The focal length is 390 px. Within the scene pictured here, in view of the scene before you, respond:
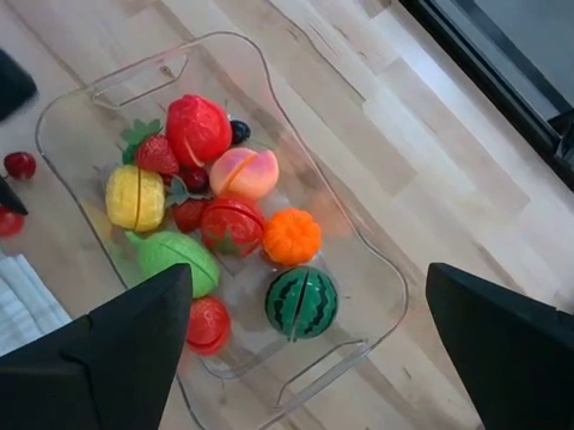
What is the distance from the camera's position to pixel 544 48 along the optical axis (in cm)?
168.0

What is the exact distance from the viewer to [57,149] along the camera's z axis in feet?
1.150

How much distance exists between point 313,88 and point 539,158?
11.07 inches

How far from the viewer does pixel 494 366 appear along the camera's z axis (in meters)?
0.081

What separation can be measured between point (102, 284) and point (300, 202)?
195 millimetres

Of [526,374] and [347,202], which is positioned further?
[347,202]

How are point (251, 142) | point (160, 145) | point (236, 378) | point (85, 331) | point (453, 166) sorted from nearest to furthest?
point (85, 331)
point (160, 145)
point (236, 378)
point (251, 142)
point (453, 166)

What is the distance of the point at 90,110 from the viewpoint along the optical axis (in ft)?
1.194

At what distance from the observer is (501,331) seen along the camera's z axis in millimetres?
78

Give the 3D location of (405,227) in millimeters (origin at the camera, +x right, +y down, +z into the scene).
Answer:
(123, 13, 405)

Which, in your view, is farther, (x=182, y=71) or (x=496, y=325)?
(x=182, y=71)

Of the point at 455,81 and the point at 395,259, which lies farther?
the point at 455,81

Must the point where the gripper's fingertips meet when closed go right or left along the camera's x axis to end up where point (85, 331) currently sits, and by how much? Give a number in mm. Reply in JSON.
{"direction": "left", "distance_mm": 44}

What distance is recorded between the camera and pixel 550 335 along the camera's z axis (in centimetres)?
6.7

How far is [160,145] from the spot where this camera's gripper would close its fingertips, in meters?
0.246

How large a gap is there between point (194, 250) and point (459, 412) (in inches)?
11.78

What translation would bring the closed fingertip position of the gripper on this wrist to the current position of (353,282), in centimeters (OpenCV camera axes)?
(5.5, 4.8, 27.3)

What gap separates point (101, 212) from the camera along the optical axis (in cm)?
34.7

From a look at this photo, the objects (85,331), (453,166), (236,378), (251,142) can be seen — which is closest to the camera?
(85,331)

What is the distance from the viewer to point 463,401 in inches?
14.94

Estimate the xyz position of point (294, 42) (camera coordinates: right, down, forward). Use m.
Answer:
(0.008, -0.188, 0.423)

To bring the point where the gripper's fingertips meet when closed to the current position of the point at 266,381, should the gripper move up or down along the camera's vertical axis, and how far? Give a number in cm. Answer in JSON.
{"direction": "down", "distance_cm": 13.0}

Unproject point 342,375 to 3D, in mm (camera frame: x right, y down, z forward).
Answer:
(51, 149, 361)

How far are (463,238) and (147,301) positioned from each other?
401 mm

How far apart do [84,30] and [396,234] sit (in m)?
0.372

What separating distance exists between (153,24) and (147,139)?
157mm

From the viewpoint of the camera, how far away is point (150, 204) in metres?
0.314
